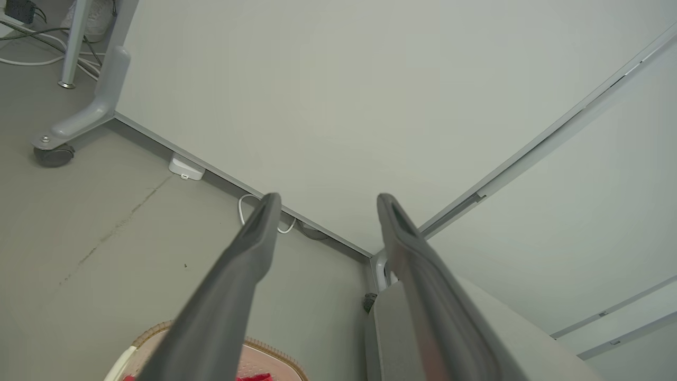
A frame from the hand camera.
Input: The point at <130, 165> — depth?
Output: Depth: 664 mm.
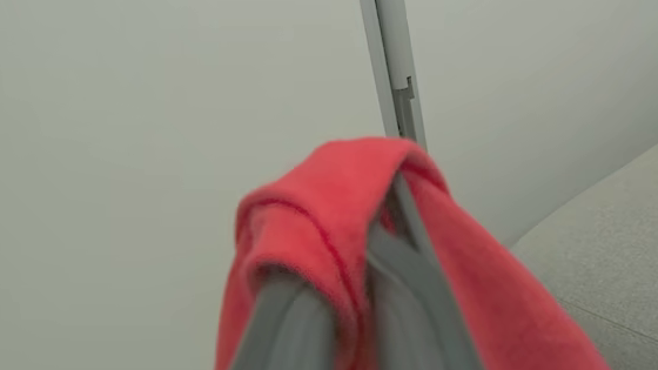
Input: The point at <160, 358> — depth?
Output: Depth: 705 mm.
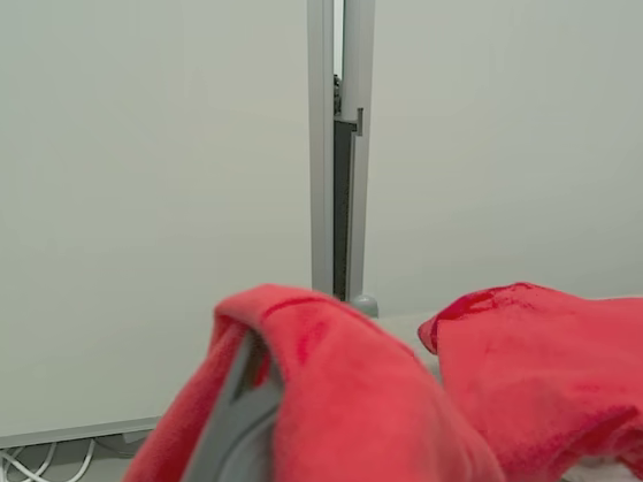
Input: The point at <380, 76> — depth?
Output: Depth: 703 mm.
